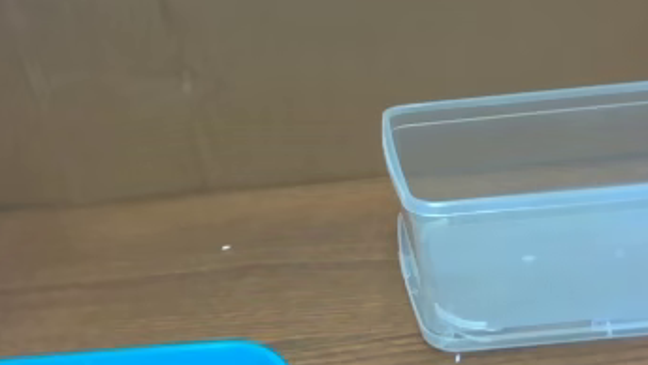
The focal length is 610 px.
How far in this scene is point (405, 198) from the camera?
34.2 cm

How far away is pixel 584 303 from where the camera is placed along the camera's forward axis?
0.363m

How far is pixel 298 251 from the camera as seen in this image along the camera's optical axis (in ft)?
1.689

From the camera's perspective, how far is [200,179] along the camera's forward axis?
0.642 meters

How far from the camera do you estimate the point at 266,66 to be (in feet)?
1.915

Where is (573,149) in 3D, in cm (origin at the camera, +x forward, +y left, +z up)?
(49.3, -20.5, 2.7)

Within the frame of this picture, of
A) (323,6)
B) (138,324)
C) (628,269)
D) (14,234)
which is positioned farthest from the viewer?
(14,234)

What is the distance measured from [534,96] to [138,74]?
363mm

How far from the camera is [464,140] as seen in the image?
1.594 feet

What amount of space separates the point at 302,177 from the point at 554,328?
12.92 inches

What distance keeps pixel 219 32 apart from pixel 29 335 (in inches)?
11.89

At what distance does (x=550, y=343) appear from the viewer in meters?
0.369

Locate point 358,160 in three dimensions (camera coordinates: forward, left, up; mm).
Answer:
(626, -36, 22)

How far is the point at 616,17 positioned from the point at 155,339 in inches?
18.92

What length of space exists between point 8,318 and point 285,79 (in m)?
0.311

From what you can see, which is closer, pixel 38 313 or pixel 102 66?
pixel 38 313

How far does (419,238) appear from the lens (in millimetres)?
345

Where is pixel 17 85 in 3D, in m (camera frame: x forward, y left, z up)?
(0.604, 0.295, 0.093)

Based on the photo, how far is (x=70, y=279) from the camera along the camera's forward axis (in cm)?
51.7

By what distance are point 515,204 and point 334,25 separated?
0.981 ft

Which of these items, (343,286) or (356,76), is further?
(356,76)

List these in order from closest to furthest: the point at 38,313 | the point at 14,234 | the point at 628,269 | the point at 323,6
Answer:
the point at 628,269
the point at 38,313
the point at 323,6
the point at 14,234

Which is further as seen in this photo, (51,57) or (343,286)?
(51,57)
